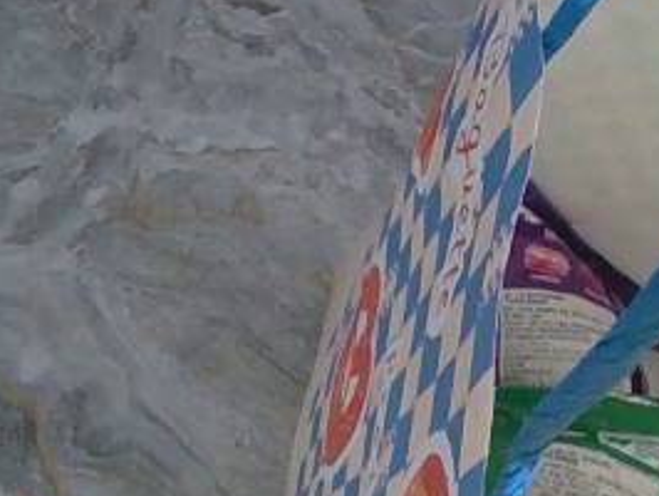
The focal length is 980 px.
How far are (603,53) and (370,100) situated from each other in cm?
20.3

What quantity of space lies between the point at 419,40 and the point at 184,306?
190 millimetres

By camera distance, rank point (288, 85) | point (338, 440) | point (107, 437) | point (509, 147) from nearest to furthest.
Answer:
point (509, 147)
point (338, 440)
point (107, 437)
point (288, 85)

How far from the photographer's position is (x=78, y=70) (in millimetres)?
445

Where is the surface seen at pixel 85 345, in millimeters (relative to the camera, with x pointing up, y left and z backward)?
(-38, 92, -392)

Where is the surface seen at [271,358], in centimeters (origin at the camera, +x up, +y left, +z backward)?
(-4.6, 2.3, -40.8)

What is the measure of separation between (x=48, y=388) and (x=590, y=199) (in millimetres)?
214

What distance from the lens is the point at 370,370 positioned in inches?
8.75

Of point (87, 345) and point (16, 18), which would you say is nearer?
point (87, 345)

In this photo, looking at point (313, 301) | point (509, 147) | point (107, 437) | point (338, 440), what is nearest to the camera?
point (509, 147)

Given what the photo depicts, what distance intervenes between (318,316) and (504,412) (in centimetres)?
12.0

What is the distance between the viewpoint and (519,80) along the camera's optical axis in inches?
6.08

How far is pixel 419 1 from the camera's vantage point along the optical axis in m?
0.52

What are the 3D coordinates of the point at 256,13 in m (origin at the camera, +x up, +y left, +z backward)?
(0.108, 0.032, -0.483)

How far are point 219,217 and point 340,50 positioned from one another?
0.11 metres

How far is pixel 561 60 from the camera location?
0.961 feet

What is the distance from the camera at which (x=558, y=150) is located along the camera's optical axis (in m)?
0.34

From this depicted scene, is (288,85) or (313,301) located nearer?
(313,301)

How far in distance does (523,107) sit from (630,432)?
0.20 m

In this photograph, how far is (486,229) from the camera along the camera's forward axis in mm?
150

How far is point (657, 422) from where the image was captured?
317 mm

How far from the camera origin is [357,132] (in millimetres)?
470

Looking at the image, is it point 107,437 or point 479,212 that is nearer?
point 479,212
